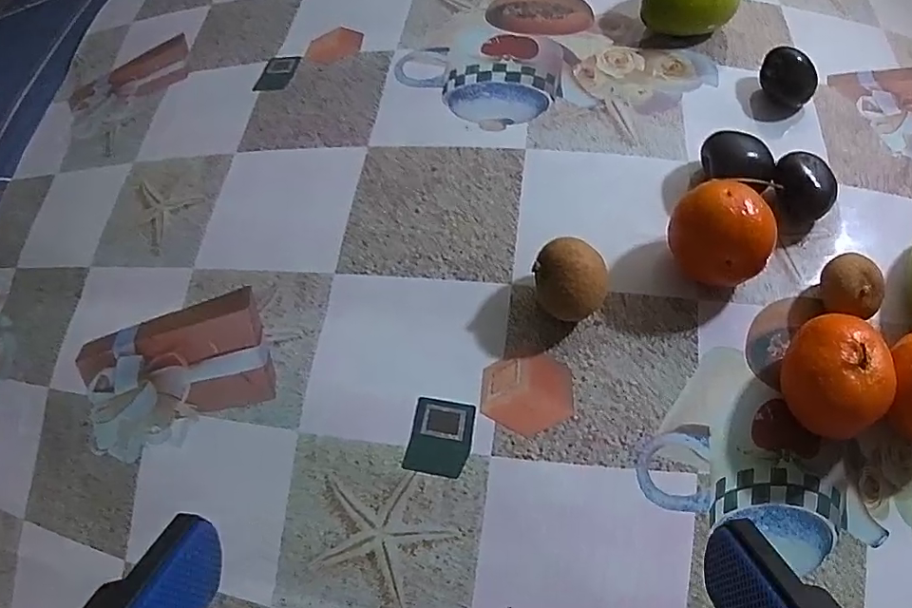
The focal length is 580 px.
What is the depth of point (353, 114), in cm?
24.6
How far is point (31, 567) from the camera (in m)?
0.192
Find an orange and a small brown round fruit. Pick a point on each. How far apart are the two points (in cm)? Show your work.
Orange: pixel (835, 370), depth ≈ 14.7 cm
Small brown round fruit: pixel (571, 268), depth ≈ 17.8 cm
Difference in the image plane ≈ 8.3 cm
Depth difference = 17.8 − 14.7 = 3.1 cm
Straight-line distance = √(difference in the image plane² + depth difference²) = √(8.3² + 3.1²) = 8.9 cm
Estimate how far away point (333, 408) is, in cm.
19.8
